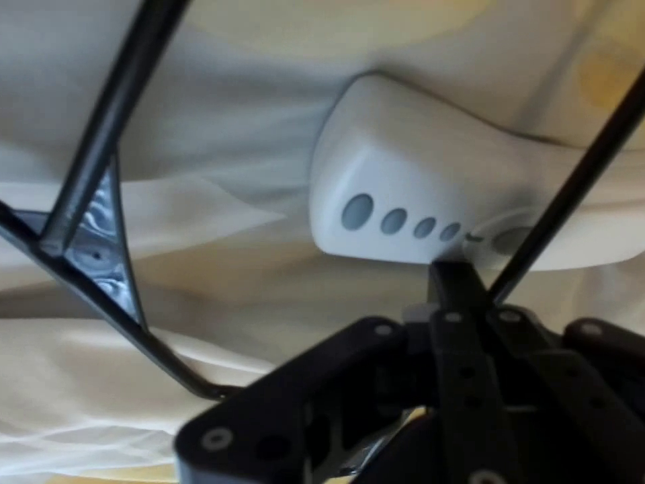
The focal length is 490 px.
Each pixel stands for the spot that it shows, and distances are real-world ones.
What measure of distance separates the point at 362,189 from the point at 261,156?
0.034 m

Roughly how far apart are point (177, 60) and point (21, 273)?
0.344 feet

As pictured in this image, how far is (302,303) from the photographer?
190 mm

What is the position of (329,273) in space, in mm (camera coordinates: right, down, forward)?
(3, 12, 191)

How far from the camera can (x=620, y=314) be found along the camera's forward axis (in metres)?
0.204

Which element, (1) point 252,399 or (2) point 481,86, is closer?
(1) point 252,399

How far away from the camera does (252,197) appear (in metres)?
0.162

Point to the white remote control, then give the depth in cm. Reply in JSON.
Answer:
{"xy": [424, 181], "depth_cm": 13.3}

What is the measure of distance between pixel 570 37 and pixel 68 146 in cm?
12.9

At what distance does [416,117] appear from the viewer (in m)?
0.126

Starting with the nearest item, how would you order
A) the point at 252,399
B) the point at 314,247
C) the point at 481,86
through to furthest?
the point at 252,399, the point at 481,86, the point at 314,247

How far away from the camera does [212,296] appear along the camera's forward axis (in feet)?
0.648

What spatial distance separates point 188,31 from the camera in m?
0.113

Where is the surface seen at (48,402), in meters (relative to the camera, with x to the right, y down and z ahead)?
(-0.097, 0.057, 0.183)

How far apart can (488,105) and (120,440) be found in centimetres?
19.6

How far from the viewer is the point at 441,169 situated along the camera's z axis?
13.1cm

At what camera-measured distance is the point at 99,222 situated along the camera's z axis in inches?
5.65

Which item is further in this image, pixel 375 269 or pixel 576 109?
pixel 375 269
